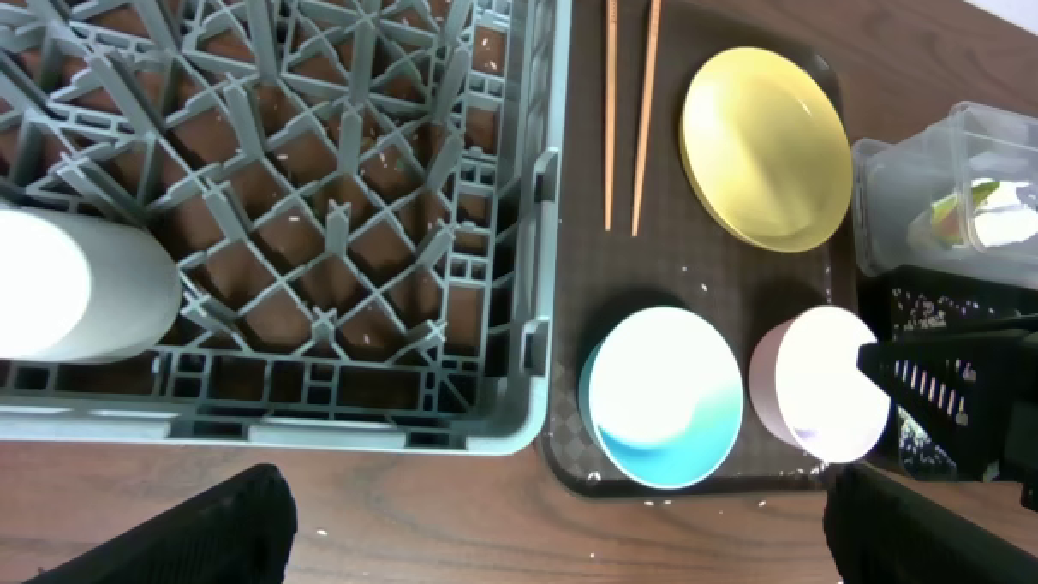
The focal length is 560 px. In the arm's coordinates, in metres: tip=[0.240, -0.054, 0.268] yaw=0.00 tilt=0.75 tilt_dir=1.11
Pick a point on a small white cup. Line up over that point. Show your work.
Small white cup: pixel (89, 274)
Going straight down, the gripper lands at: (401, 439)
Error right in the picture ≈ -0.128 m
Error up in the picture ≈ 0.065 m
Picture right, in the arm's axes = (cos(yaw), sin(yaw)) = (cos(0.00), sin(0.00)) = (1.000, 0.000)
Picture up, in the arm's axes = (-sin(yaw), cos(yaw)) = (0.000, 1.000)
Move = error right * picture right + error up * picture up = -0.128 * (1.000, 0.000) + 0.065 * (0.000, 1.000) = (-0.128, 0.065) m
Target = tip + move = (0.240, -0.054) + (-0.128, 0.065) = (0.112, 0.011) m
Distance to move = sqrt((-0.128)^2 + 0.065^2) = 0.144 m
Lined up already (within 0.02 m)? 0.144 >= 0.02, so no
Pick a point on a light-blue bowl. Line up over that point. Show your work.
Light-blue bowl: pixel (660, 381)
Going straight down, the gripper lands at: (401, 439)
Error right in the picture ≈ 0.196 m
Error up in the picture ≈ 0.036 m
Picture right, in the arm's axes = (cos(yaw), sin(yaw)) = (cos(0.00), sin(0.00)) = (1.000, 0.000)
Picture up, in the arm's axes = (-sin(yaw), cos(yaw)) = (0.000, 1.000)
Move = error right * picture right + error up * picture up = 0.196 * (1.000, 0.000) + 0.036 * (0.000, 1.000) = (0.196, 0.036) m
Target = tip + move = (0.240, -0.054) + (0.196, 0.036) = (0.436, -0.018) m
Distance to move = sqrt(0.196^2 + 0.036^2) = 0.199 m
Lined up already (within 0.02 m)? 0.199 >= 0.02, so no
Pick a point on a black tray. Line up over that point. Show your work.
Black tray: pixel (682, 266)
Going straight down, the gripper lands at: (401, 439)
Error right in the picture ≈ 0.223 m
Error up in the picture ≈ 0.128 m
Picture right, in the arm's axes = (cos(yaw), sin(yaw)) = (cos(0.00), sin(0.00)) = (1.000, 0.000)
Picture up, in the arm's axes = (-sin(yaw), cos(yaw)) = (0.000, 1.000)
Move = error right * picture right + error up * picture up = 0.223 * (1.000, 0.000) + 0.128 * (0.000, 1.000) = (0.223, 0.128) m
Target = tip + move = (0.240, -0.054) + (0.223, 0.128) = (0.463, 0.074) m
Distance to move = sqrt(0.223^2 + 0.128^2) = 0.257 m
Lined up already (within 0.02 m)? 0.257 >= 0.02, so no
